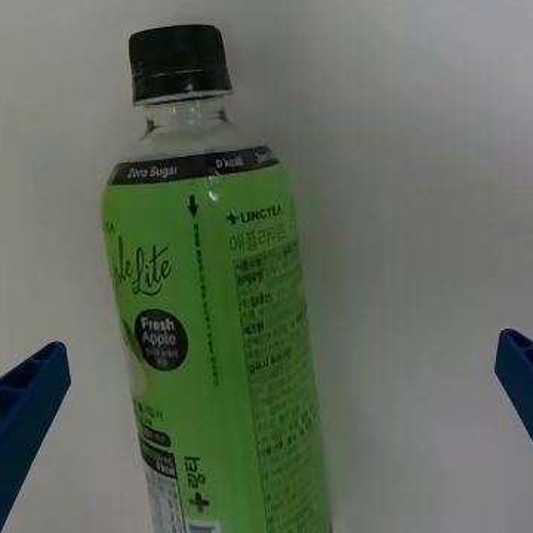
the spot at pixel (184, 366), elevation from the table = 6.5 cm
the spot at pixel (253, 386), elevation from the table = 5.7 cm
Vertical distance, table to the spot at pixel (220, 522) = 6.5 cm
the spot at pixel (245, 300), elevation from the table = 5.6 cm
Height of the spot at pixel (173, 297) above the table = 6.6 cm
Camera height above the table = 20.6 cm
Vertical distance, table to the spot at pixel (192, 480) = 6.6 cm
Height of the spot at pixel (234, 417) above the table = 6.1 cm
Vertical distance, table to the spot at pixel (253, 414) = 5.7 cm
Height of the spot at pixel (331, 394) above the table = 0.0 cm
